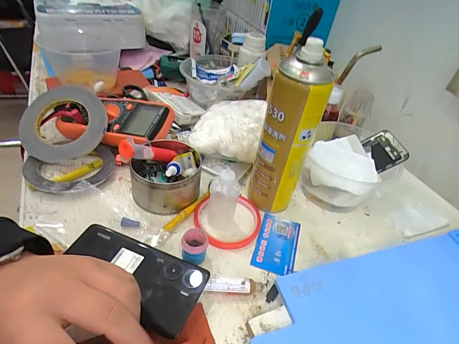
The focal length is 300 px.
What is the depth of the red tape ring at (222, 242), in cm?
40.1
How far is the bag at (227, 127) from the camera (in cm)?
50.9
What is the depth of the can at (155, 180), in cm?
41.6
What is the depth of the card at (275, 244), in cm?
39.1
